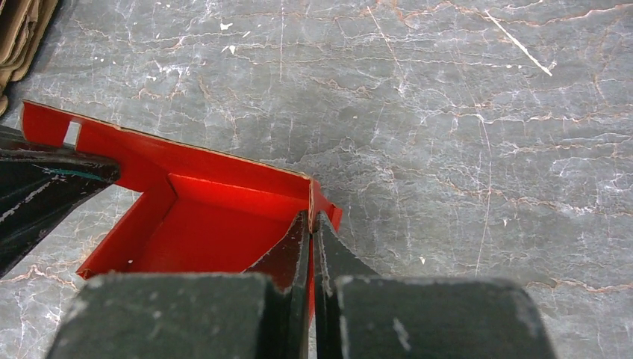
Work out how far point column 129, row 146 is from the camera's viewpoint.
172 mm
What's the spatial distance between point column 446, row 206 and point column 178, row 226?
177 mm
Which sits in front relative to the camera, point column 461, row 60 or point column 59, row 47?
point column 461, row 60
